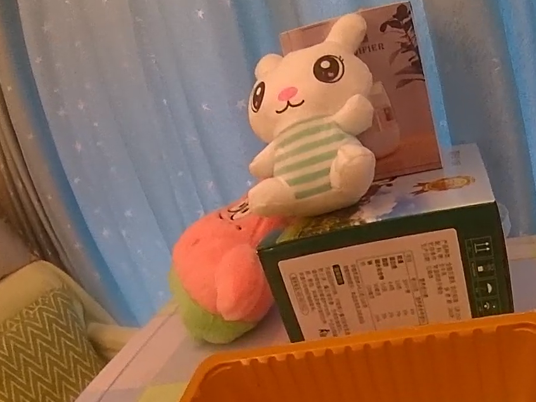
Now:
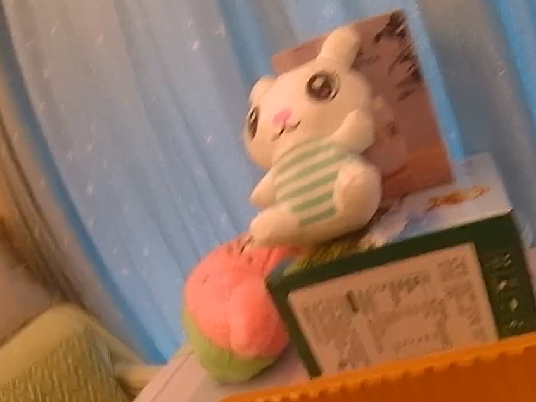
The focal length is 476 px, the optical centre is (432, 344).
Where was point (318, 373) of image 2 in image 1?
[300, 338]
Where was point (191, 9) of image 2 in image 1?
out of view
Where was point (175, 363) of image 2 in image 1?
[156, 321]
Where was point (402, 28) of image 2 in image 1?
[408, 20]
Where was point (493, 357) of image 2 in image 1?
[468, 333]
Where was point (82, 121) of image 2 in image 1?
[77, 79]
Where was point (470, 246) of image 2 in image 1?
[453, 231]
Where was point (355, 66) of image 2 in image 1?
[359, 52]
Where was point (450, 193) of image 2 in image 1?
[437, 179]
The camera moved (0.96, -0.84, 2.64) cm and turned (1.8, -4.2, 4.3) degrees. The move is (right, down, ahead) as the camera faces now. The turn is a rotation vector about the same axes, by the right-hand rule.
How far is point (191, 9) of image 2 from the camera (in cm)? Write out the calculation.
Same point in image 1: out of view, so can't triangulate
Estimated depth ≈ 56.7 cm
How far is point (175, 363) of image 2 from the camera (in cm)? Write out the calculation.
Same point in image 1: (156, 321)
Lens distortion: too large to triangulate
Estimated depth ≈ 61.3 cm
